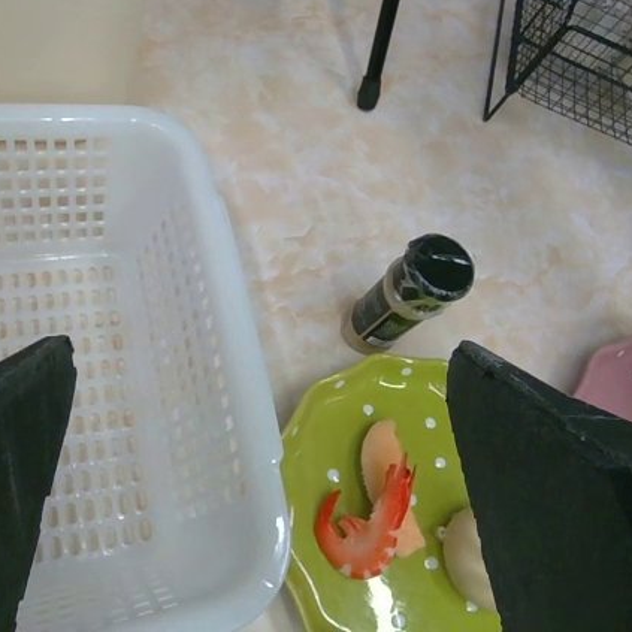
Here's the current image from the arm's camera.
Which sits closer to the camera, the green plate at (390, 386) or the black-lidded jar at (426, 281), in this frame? the black-lidded jar
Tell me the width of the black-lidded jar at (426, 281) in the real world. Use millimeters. 35 millimeters
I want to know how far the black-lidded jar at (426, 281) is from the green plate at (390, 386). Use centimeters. 10.2 centimeters
